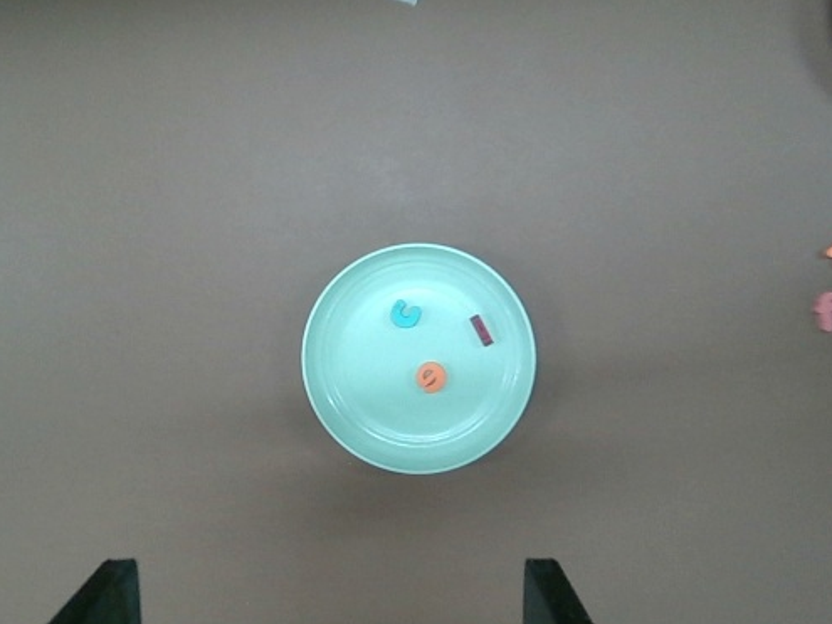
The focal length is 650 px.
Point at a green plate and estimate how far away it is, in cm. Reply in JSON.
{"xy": [390, 318], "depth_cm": 56.7}
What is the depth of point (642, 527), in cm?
57.8
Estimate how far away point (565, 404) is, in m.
0.572
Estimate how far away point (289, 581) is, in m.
0.602
